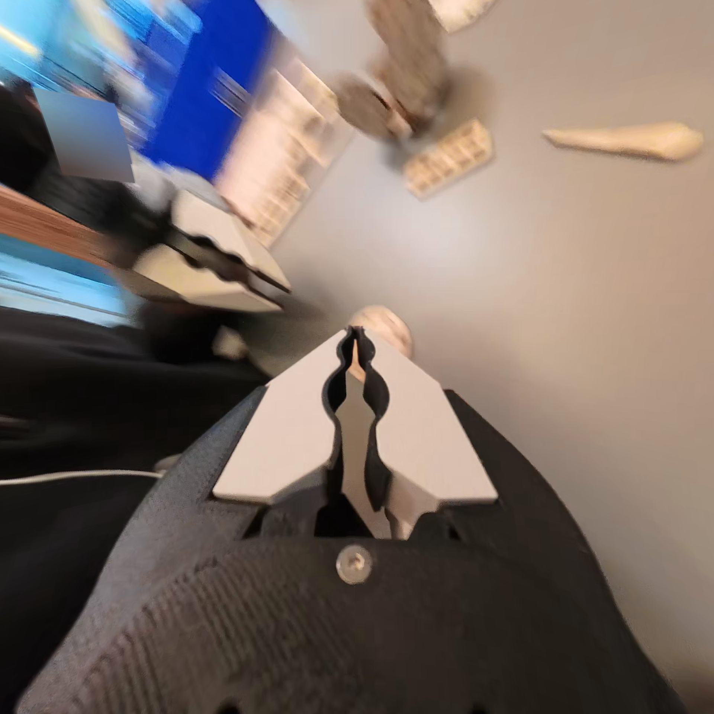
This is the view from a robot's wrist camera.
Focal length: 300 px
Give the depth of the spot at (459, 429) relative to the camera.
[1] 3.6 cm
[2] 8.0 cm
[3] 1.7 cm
2
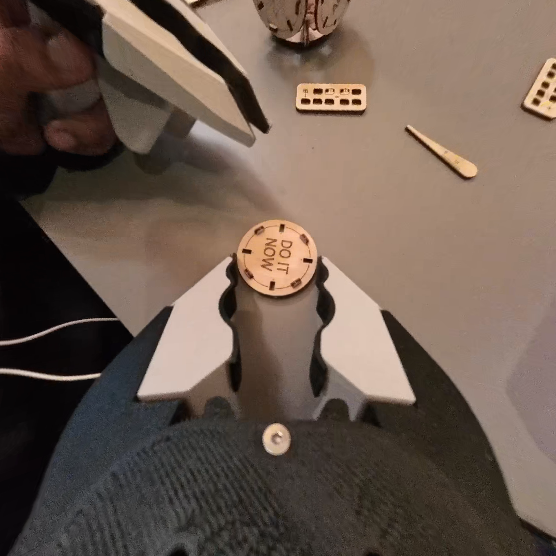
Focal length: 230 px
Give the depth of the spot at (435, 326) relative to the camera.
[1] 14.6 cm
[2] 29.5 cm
1
